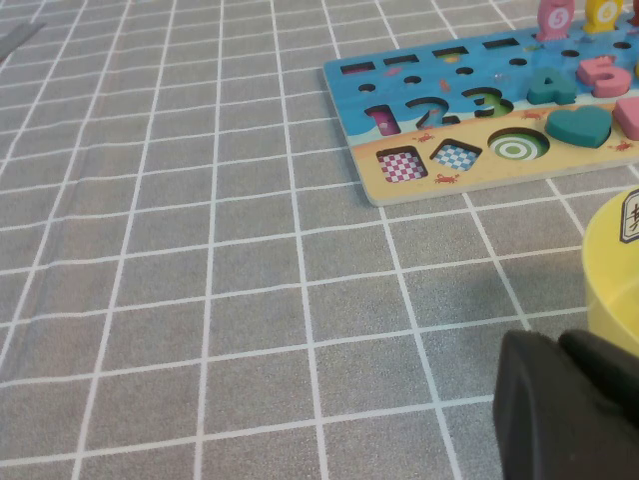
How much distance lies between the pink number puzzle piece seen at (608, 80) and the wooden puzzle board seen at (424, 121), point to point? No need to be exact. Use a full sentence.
Measured in 3D, the distance from the pink number puzzle piece seen at (608, 80) to the wooden puzzle board seen at (424, 121) is 0.12 m.

